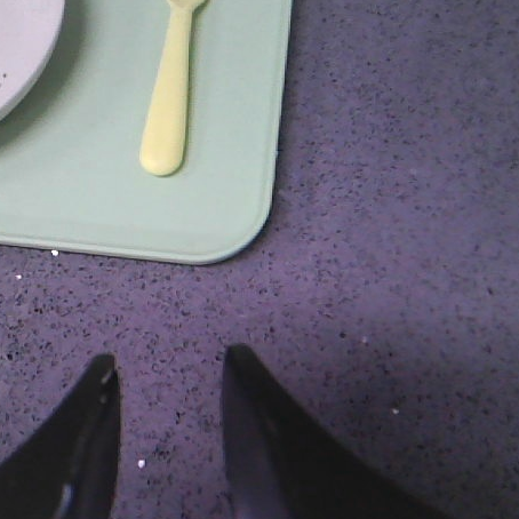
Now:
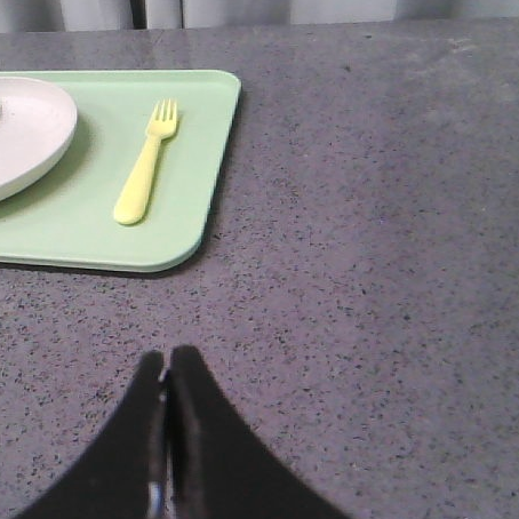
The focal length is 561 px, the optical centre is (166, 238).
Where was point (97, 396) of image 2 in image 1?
[158, 452]
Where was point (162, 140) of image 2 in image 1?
[193, 12]
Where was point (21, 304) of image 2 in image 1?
[37, 307]
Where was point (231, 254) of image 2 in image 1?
[307, 224]
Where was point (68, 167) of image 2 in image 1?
[62, 61]
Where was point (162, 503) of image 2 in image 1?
on the gripper
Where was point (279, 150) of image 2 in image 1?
[362, 28]
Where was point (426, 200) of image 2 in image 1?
out of view
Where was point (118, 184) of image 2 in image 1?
[138, 95]
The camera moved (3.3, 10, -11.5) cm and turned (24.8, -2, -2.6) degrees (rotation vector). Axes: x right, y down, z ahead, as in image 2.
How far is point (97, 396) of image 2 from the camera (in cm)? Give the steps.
Match in image 1: (158, 452)
Lens distortion: small
Without the rotation = (158, 452) rotated by (-24.8, 2, 2.6) degrees = (159, 812)
Disparity in y = 812 - 396 = 416 px
Pixels from centre = 812 - 238 = 574 px
Depth = (focal length * move down - pixels from centre * move ahead) / disparity = (561 * 10 - 574 * (-11.5)) / 416 = (5610 - (-6601)) / 416 = 12211 / 416 = 29.4 cm
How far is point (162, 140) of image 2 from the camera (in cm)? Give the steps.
Match in image 1: (193, 12)
Lens distortion: small
Without the rotation = (193, 12) rotated by (-24.8, 2, 2.6) degrees = (215, 267)
Disparity in y = 267 - 140 = 127 px
Pixels from centre = 267 - 238 = 29 px
Depth = (focal length * move down - pixels from centre * move ahead) / disparity = (561 * 10 - 29 * (-11.5)) / 127 = (5610 - (-333.5)) / 127 = 5943.5 / 127 = 46.8 cm
